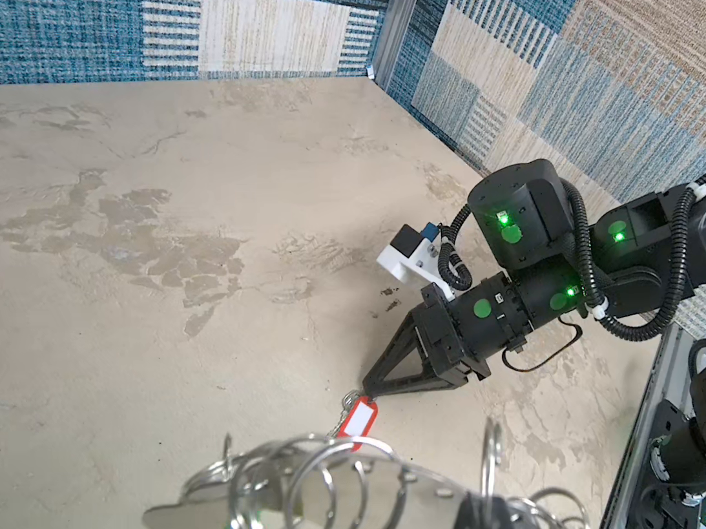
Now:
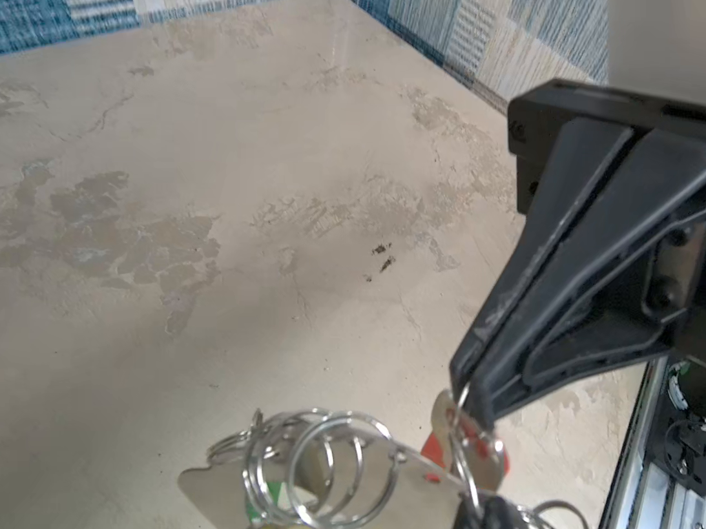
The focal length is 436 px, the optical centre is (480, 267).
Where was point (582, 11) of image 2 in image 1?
[581, 120]
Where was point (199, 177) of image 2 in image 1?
[233, 205]
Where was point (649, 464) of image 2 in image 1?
out of view
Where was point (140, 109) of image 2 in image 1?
[190, 143]
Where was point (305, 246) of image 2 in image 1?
[320, 278]
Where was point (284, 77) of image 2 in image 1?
[318, 138]
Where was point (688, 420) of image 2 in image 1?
[669, 491]
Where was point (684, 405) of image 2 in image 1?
[665, 477]
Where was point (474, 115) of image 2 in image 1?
hidden
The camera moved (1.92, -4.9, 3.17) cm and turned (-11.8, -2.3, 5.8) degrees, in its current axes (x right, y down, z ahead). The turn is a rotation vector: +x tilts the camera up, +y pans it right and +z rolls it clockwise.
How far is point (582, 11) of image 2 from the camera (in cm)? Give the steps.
In image 1: (581, 120)
Lens distortion: small, but non-square pixels can throw off triangulation
Depth ≈ 63.9 cm
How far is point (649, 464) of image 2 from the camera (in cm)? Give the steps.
In image 1: out of view, so can't triangulate
Depth ≈ 43.3 cm
